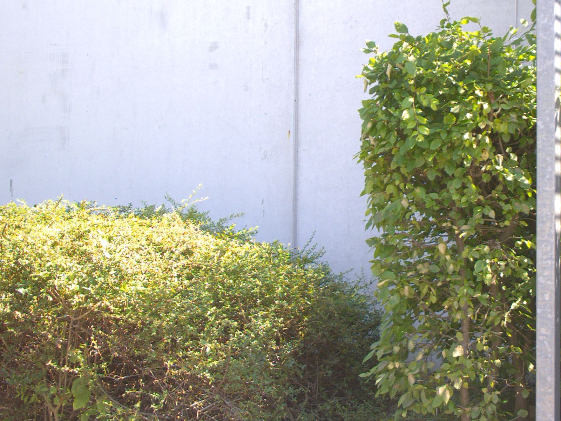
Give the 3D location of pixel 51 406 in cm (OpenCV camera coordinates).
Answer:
(-105, 89, 552)

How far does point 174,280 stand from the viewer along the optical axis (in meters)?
5.40

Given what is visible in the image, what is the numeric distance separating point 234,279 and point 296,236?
7.45 feet

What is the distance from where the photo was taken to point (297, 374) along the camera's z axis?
18.1ft

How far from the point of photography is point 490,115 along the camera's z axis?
4832 mm

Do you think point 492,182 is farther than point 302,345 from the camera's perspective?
No

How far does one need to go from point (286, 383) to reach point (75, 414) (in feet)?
3.28

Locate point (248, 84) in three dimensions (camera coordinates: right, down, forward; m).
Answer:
(-0.22, -0.84, 8.09)

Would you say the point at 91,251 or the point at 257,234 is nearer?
the point at 91,251

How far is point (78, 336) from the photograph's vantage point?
5513 millimetres

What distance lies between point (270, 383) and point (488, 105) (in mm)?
1633

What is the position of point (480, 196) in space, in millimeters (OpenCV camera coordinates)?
(826, -55, 4959)

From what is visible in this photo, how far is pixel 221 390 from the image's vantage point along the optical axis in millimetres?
5261

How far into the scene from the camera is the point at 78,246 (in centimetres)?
580

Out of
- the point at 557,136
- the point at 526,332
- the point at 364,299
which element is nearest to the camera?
the point at 557,136

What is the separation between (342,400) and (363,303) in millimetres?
856

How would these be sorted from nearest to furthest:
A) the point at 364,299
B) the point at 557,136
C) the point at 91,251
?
the point at 557,136
the point at 91,251
the point at 364,299

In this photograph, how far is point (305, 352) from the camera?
19.2ft

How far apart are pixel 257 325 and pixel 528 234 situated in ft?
4.36

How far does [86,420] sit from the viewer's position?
5.45 metres

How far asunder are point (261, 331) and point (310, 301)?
0.49 meters

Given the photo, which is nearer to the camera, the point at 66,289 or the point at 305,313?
the point at 66,289

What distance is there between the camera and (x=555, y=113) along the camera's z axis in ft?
15.7
